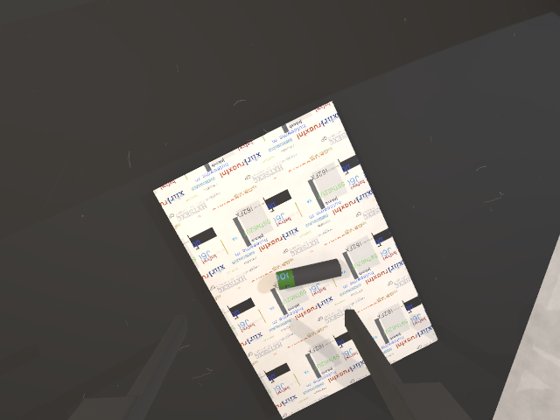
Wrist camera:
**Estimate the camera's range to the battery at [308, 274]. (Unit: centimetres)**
21.8 centimeters.

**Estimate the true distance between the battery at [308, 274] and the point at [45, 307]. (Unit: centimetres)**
21.6 centimeters.

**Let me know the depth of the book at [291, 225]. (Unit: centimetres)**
22.7 centimeters.

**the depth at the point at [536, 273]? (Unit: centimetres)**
26.1 centimeters.

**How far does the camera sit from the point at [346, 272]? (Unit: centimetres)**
23.5 centimeters.

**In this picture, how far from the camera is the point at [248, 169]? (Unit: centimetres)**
21.9 centimeters.

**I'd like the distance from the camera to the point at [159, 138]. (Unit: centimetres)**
22.2 centimeters.

